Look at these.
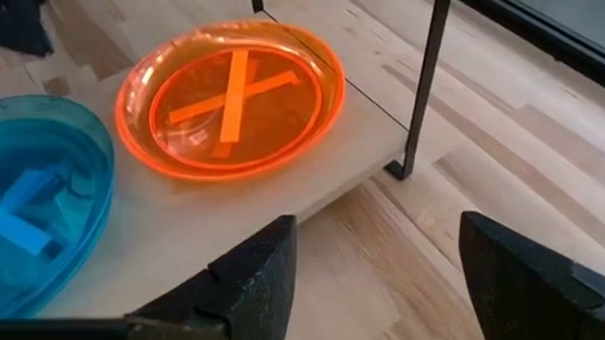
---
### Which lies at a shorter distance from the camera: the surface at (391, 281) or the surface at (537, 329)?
the surface at (537, 329)

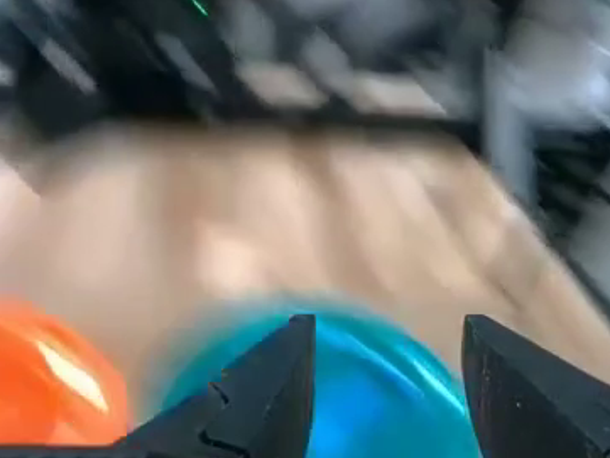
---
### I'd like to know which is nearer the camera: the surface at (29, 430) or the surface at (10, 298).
the surface at (29, 430)

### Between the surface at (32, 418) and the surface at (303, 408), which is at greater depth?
the surface at (32, 418)

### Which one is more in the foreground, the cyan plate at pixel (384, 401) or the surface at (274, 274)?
the cyan plate at pixel (384, 401)

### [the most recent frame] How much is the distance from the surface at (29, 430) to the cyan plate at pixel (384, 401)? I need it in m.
about 0.17 meters

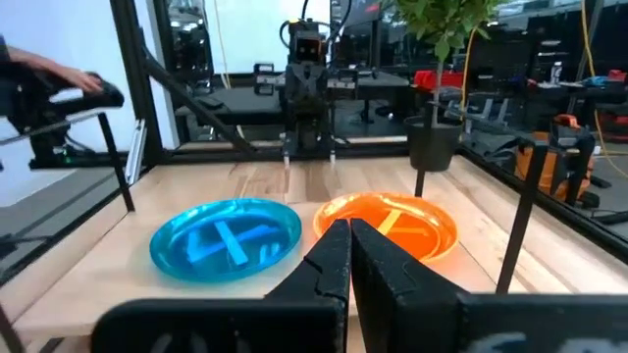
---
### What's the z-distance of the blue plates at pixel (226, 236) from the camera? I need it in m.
about 0.36 meters

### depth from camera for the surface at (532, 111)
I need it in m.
about 2.81 meters

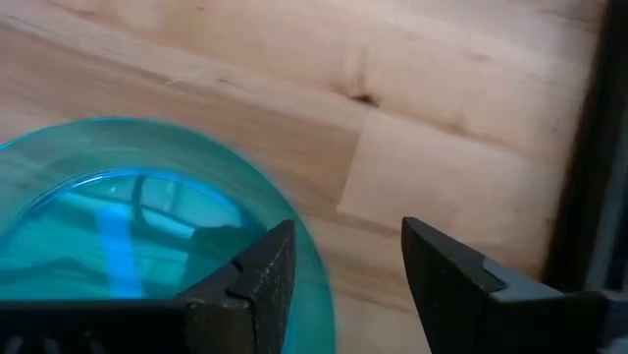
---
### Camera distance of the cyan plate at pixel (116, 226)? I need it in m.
about 0.12 meters

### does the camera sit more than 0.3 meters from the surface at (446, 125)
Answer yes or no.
no

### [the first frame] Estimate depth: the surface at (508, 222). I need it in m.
about 0.28 meters

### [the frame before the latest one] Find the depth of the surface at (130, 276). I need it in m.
about 0.30 meters

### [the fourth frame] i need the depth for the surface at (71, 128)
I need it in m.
about 0.13 meters

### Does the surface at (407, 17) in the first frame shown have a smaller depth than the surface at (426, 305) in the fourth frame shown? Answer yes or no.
no

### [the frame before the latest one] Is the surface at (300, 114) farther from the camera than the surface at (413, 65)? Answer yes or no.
no

